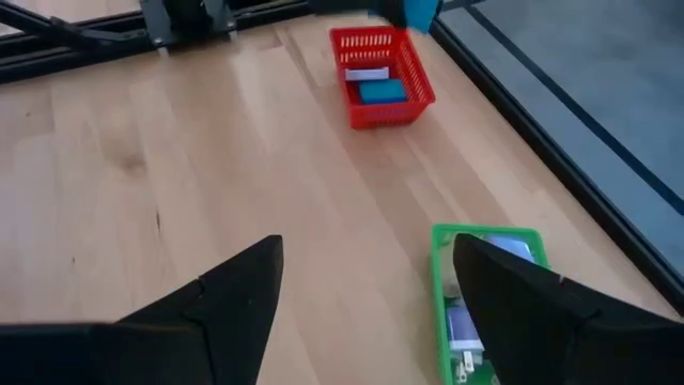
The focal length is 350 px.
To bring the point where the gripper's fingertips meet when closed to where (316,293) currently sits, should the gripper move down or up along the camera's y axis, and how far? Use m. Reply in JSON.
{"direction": "down", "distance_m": 0.090}

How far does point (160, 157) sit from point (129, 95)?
0.401ft

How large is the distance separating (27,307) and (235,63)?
38.8 centimetres

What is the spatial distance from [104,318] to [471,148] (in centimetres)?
47.1

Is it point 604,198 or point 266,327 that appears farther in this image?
point 604,198

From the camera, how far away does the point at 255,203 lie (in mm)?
411

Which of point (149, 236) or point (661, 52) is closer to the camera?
point (149, 236)

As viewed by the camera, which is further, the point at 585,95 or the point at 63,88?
the point at 585,95

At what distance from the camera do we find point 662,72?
1.932 m

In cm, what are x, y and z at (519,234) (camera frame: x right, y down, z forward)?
(18.3, 4.5, 35.3)

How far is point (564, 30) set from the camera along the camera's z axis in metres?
2.074

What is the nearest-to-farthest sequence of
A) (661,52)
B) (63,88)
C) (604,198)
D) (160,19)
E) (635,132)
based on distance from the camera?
(604,198) → (63,88) → (160,19) → (635,132) → (661,52)

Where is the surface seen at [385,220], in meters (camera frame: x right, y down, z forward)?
(0.053, 0.036, 0.411)

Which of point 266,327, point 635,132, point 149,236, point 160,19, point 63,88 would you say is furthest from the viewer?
point 635,132

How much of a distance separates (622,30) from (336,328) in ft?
8.896

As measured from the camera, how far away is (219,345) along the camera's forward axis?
63 millimetres

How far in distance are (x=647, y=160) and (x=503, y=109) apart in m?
1.620

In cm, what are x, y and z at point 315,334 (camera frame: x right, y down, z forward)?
(-2.5, 14.3, 34.4)

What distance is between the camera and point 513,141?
1.588 feet

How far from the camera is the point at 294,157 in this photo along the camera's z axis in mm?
447

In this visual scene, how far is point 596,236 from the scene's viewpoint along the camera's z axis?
41.8cm

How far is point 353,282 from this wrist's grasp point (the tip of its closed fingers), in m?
0.275

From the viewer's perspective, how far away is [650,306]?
14.94 inches

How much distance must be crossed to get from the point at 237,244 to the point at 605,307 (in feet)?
1.191

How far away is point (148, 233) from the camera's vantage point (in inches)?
15.08

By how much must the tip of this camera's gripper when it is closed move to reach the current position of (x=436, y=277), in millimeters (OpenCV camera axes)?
(80, 63, 216)

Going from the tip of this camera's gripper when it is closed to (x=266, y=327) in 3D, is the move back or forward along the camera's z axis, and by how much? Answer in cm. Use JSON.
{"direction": "back", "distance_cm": 1.9}
